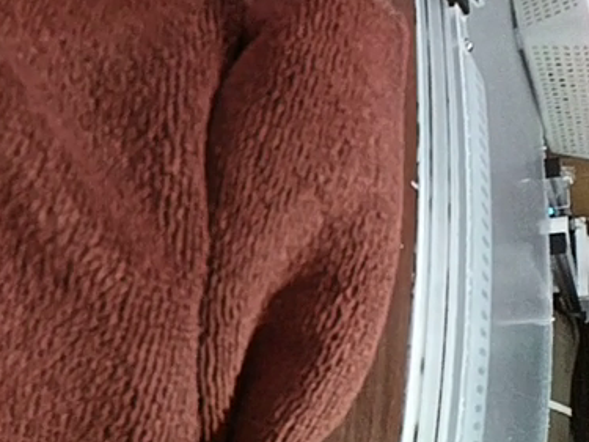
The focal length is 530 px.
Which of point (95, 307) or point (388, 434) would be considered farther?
point (388, 434)

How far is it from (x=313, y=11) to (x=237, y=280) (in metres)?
0.048

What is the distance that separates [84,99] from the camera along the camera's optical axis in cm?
7.6

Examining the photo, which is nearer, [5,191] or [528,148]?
[5,191]

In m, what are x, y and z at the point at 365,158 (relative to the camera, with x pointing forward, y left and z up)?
(0.091, -0.012, 0.011)

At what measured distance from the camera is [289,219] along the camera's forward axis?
0.085m

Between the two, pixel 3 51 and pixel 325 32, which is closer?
pixel 3 51

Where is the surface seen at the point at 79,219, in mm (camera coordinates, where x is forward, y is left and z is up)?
(69, 30, 0)

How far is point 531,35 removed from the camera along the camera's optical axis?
23.97 inches

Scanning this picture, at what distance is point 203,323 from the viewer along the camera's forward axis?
81 mm

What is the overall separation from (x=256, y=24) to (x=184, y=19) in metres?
0.014

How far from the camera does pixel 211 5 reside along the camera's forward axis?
93mm

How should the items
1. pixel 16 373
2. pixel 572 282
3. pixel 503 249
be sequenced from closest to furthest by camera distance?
pixel 16 373 → pixel 503 249 → pixel 572 282

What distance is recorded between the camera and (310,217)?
0.284 ft

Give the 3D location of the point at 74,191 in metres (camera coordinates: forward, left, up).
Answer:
(0.069, 0.031, 0.004)

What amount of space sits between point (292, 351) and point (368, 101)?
45mm

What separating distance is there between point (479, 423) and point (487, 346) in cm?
4.8

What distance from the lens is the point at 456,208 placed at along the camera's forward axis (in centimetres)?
27.4

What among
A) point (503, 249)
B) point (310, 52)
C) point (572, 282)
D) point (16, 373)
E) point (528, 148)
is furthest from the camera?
point (572, 282)

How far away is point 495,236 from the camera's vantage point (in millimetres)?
348

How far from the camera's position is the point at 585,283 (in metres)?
0.871

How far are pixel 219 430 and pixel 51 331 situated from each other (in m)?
0.033

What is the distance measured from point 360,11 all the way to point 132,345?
6.9 cm
